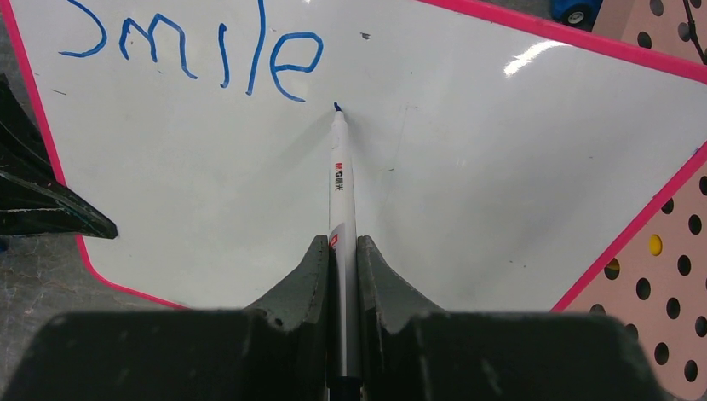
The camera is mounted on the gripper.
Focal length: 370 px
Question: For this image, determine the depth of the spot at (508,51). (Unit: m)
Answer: 0.153 m

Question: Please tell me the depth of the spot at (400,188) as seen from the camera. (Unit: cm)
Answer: 20.1 cm

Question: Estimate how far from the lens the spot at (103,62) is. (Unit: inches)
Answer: 7.7 in

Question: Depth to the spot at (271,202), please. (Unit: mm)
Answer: 225 mm

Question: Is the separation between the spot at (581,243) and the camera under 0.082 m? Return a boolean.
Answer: False

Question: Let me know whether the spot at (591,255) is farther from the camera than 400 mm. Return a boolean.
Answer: False

